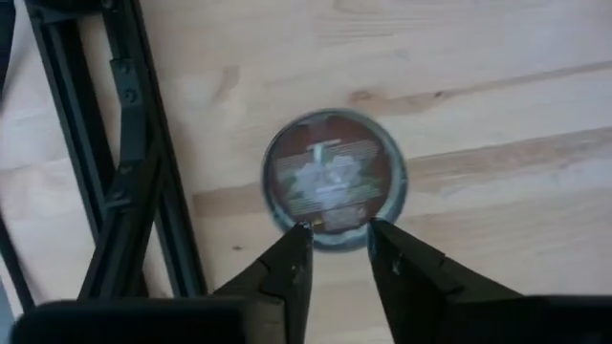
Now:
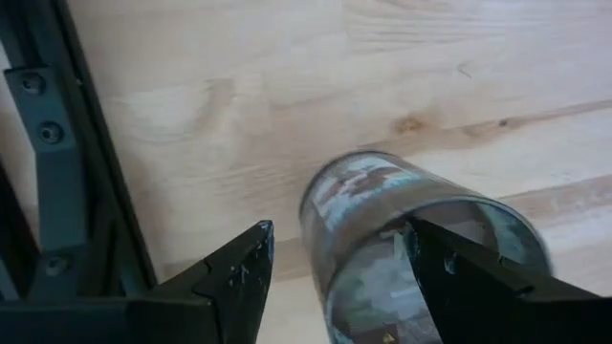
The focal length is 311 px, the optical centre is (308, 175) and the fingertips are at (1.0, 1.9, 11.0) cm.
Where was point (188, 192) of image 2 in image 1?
[210, 141]
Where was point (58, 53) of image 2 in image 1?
[137, 51]
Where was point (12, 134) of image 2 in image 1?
[110, 100]
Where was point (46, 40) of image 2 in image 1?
[131, 44]
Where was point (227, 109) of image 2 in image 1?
[235, 87]
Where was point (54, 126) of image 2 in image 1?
[131, 92]
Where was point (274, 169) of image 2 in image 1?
[268, 127]
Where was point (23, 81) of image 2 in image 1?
[118, 65]
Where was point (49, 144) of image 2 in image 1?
[128, 102]
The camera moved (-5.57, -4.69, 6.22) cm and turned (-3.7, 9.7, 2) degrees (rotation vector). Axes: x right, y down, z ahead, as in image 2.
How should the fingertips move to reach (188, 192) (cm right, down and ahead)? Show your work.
Same point in image 1: (210, 141)
Lens distortion: small
With the camera's turn undone = (210, 141) rotated by (3.7, -9.7, -2) degrees = (145, 122)
Parallax in y = 122 − 192 = -70 px
Pixels from centre = 122 − 175 = -53 px
Depth = (focal length × move down − pixels from centre × move ahead) / parallax = (311 × (-4.69) − (-53) × 6.22) / (-70) = (-1458.59 − (-329.66)) / (-70) = -1128.93 / (-70) = 16.1 cm
Right of the camera = (x − centre x) × depth / focal length = (188 − 308) × 16.1 / 311 = -6.2 cm
Down from the camera = (y − centre y) × depth / focal length = (192 − 175) × 16.1 / 311 = 0.9 cm
From the fingertips = (right, down, depth) − fingertips = (-6.2, 0.9, 16.1) − (1.0, 1.9, 11.0) = (-7.2, -1.0, 5.1) cm
Would closing now pinch that exact spot? no
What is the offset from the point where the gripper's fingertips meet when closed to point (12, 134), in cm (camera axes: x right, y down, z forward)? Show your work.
Same point in image 1: (110, 100)
Lens distortion: small
With the camera's turn undone = (110, 100) rotated by (3.7, -9.7, -2) degrees = (18, 75)
Parallax in y = 75 − 134 = -59 px
Pixels from centre = 75 − 175 = -100 px
Depth = (focal length × move down − pixels from centre × move ahead) / parallax = (311 × (-4.69) − (-100) × 6.22) / (-59) = (-1458.59 − (-622)) / (-59) = -836.59 / (-59) = 14.2 cm
Right of the camera ≈ -13.7 cm
Down from the camera ≈ -1.9 cm
From the fingertips = (right, down, depth) − fingertips = (-13.7, -1.9, 14.2) − (1.0, 1.9, 11.0) = (-14.7, -3.8, 3.2) cm
Would closing now pinch that exact spot? no
